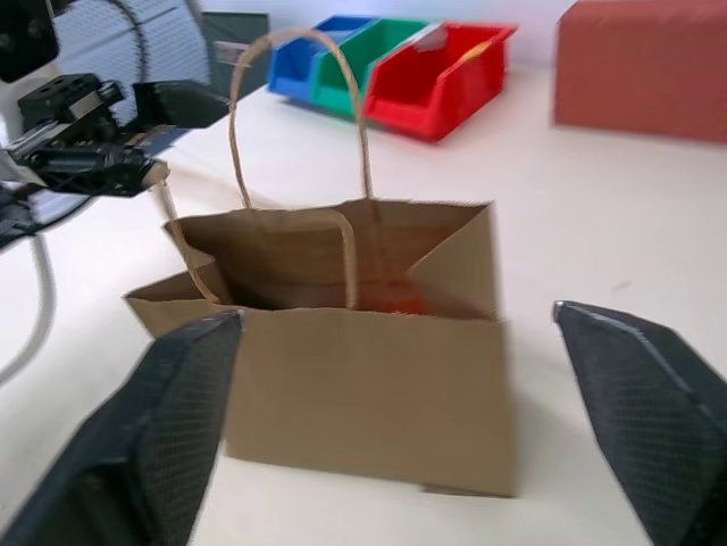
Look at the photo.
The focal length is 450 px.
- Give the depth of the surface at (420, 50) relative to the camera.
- 23.5 in
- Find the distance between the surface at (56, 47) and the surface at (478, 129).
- 17.5 in
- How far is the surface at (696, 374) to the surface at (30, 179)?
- 11.6 in
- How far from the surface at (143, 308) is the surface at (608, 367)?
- 9.2 in
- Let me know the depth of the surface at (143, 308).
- 9.8 in
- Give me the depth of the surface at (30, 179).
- 9.4 in
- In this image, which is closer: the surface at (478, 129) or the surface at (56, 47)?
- The surface at (56, 47)
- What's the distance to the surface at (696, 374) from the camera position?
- 2.6 in
